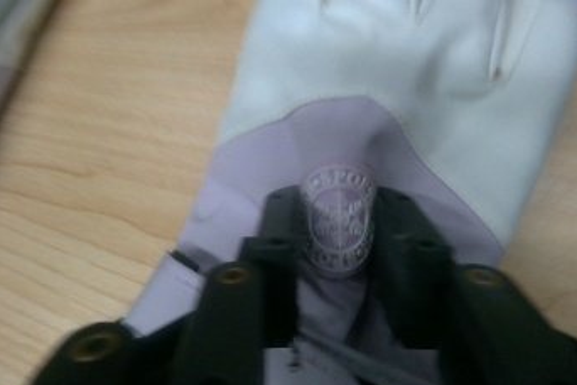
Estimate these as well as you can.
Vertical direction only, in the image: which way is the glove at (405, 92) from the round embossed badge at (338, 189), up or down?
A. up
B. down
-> A.
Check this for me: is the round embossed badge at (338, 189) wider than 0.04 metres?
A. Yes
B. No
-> B.
